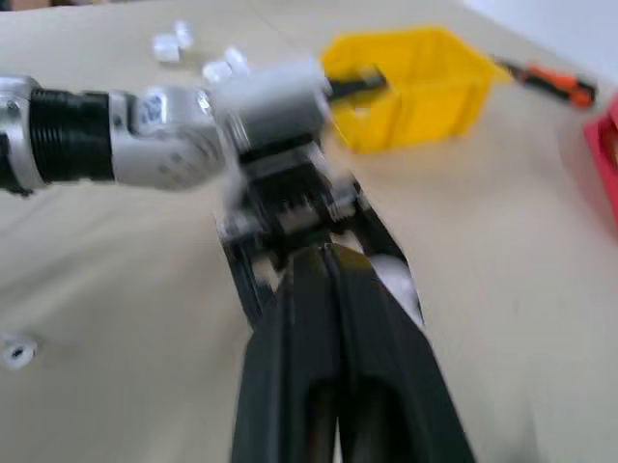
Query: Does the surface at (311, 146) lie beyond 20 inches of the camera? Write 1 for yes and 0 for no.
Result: 0
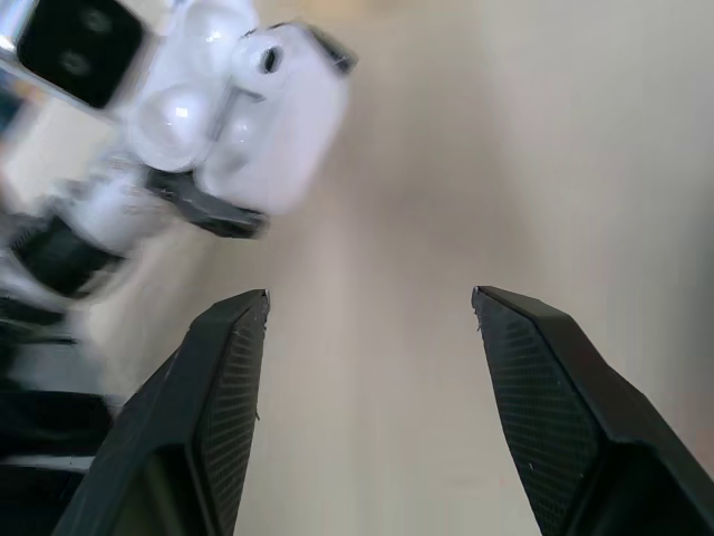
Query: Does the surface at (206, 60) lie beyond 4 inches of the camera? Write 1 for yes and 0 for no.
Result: 1
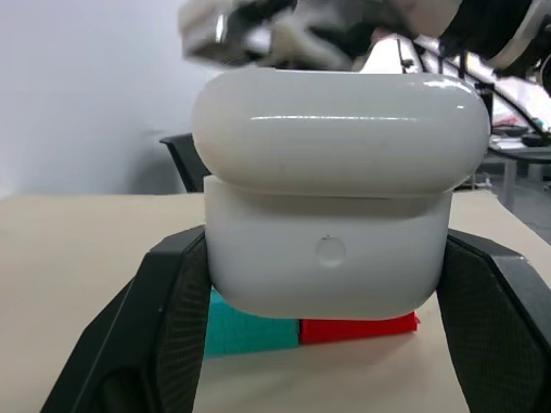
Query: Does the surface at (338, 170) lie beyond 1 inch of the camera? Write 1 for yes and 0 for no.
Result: 1
